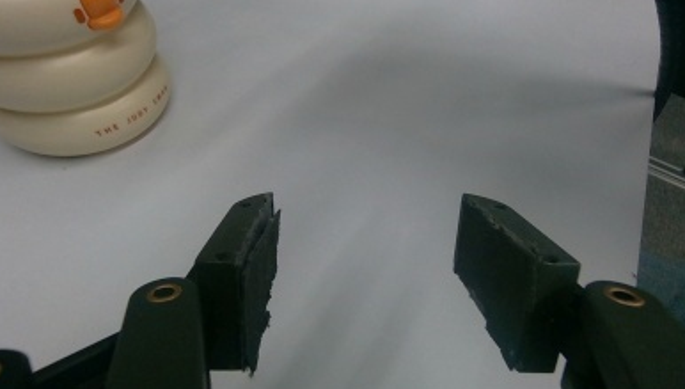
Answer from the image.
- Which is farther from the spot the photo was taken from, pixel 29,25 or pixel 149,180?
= pixel 149,180
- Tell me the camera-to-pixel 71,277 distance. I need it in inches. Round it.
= 7
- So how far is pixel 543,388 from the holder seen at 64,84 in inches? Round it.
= 11
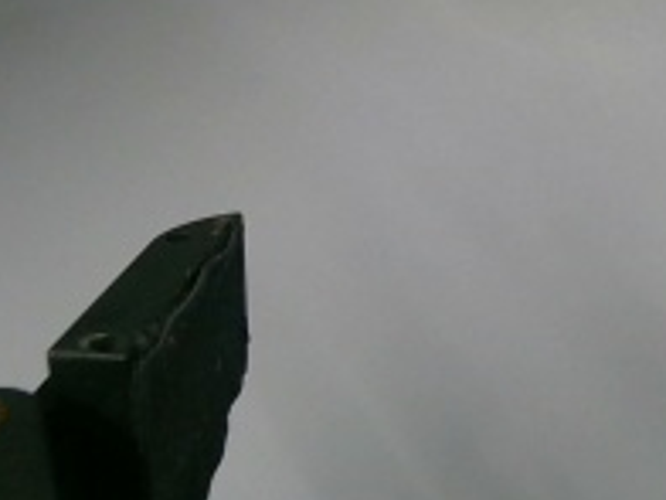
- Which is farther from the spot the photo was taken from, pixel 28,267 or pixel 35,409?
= pixel 28,267
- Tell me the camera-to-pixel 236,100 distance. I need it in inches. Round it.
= 11
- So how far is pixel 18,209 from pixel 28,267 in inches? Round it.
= 1
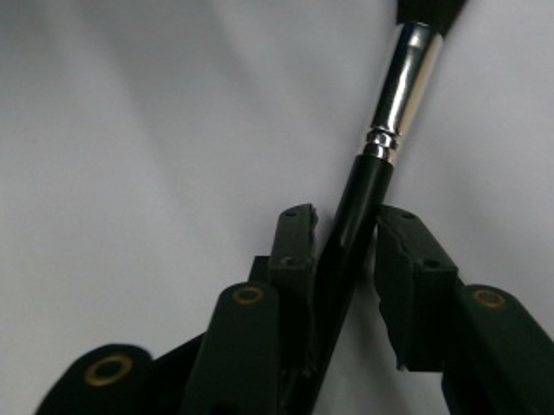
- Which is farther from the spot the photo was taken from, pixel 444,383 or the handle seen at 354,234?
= handle seen at 354,234
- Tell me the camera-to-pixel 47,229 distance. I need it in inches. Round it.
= 5
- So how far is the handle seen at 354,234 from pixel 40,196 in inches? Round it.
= 4
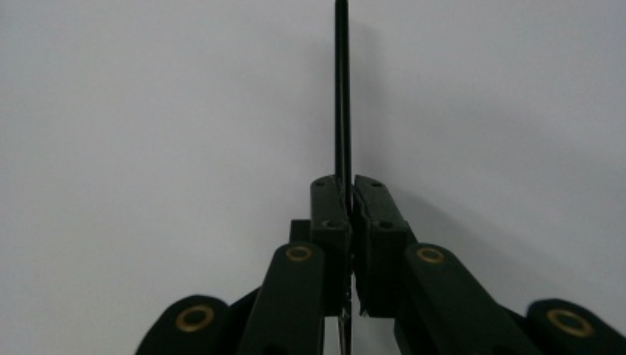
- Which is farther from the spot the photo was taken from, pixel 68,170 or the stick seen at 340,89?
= pixel 68,170
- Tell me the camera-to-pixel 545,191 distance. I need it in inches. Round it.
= 5
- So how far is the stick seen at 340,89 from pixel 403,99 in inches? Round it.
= 2
